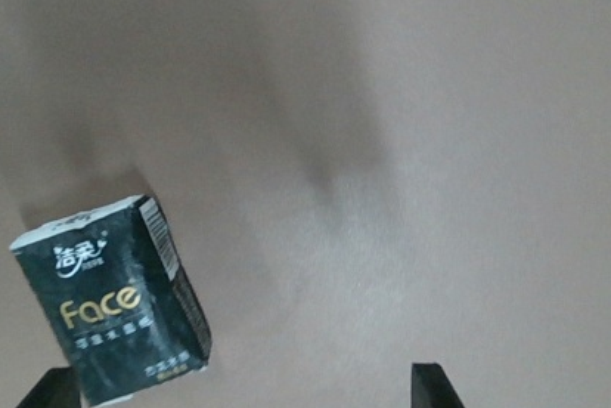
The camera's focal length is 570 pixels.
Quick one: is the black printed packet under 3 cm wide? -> no
